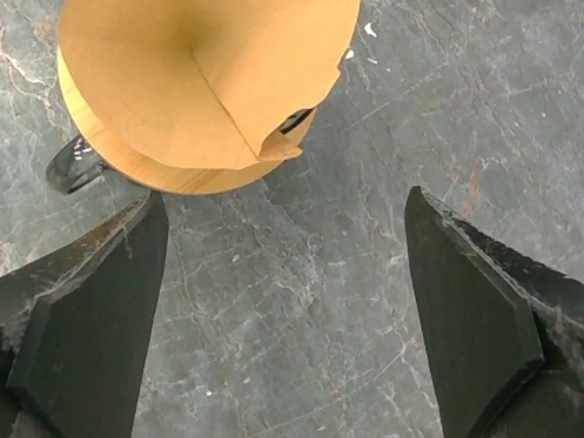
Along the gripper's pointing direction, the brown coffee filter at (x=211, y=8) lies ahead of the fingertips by 0.12 meters.
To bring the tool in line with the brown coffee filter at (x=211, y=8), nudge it left.
